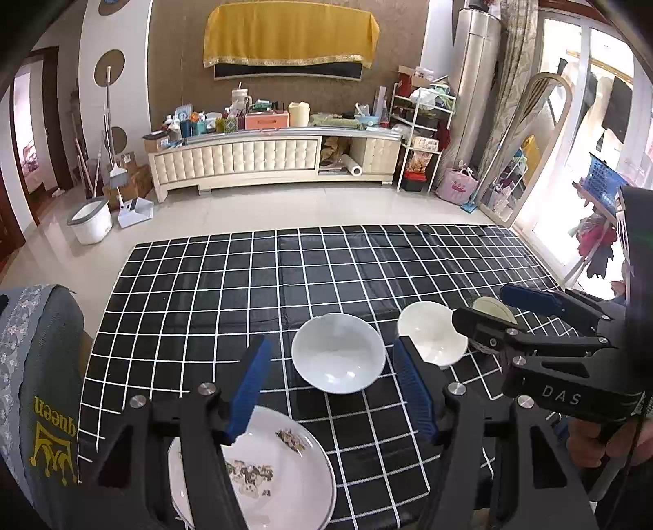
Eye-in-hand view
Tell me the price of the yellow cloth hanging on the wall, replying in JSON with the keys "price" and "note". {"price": null, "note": "The photo doesn't show what the cloth cost, so I can't tell."}
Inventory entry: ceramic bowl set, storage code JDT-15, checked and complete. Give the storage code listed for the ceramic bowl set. The storage code for the ceramic bowl set is JDT-15.
More than 40 centimetres between the camera and the surface at (x=256, y=468)? (yes/no) No
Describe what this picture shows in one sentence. A gripper with blue-padded fingers hovers over a black cloth with a white grid, where white bowls and a decorated plate sit, in a room with a long cream cabinet, a shelf rack and glass doors.
Compute the norm of the vector from the surface at (x=300, y=76) to the white plate at pixel (x=282, y=480). Answer in cm. 199
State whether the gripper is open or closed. The gripper is open.
